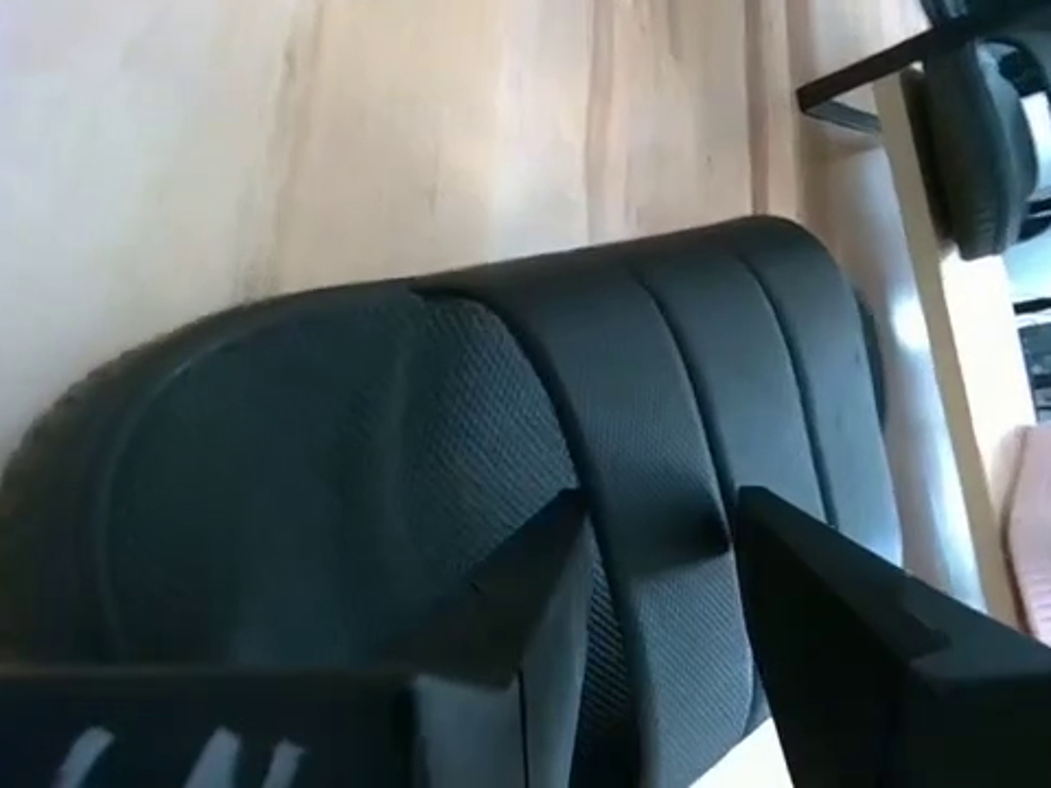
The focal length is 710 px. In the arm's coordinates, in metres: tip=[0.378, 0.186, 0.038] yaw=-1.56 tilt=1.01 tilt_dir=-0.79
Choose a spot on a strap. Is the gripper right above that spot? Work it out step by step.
Strap: pixel (638, 329)
Spot straight below the gripper: (677, 515)
Error right in the image ≈ -0.011 m
Error up in the image ≈ 0.027 m
Image right, in the arm's axes = (cos(yaw), sin(yaw)) = (cos(-1.56), sin(-1.56)) = (0.011, -1.000)
Image up, in the arm's axes = (-sin(yaw), cos(yaw)) = (1.000, 0.011)
Move = error right · image right + error up · image up = -0.011 · (0.011, -1.000) + 0.027 · (1.000, 0.011) = (0.027, 0.011) m
New position = tip + move = (0.378, 0.186) + (0.027, 0.011) = (0.405, 0.197) m
Length of the move = √(0.027² + 0.011²) = 0.029 m
Lined up (within 0.02 m)? 0.029 ≥ 0.02, so no
